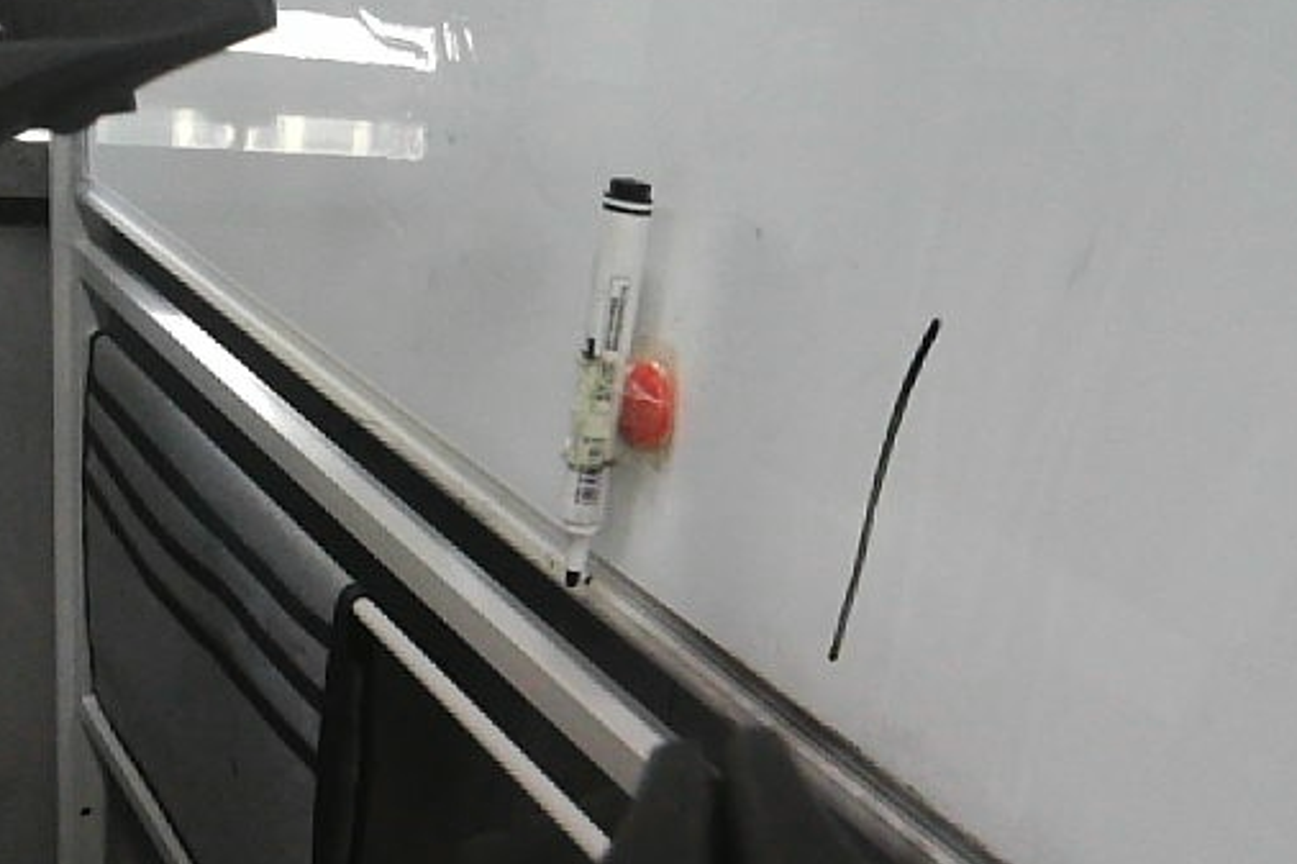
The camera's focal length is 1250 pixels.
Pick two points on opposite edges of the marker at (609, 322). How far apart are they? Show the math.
Physical size ≈ 13.8 cm
Edges: (569, 586), (631, 180)
Size in pixels = √((631 - 569)² + (586 - 180)²) = 411 px
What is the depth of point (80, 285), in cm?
87.4
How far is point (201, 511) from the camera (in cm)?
73.3
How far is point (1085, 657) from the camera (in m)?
0.295
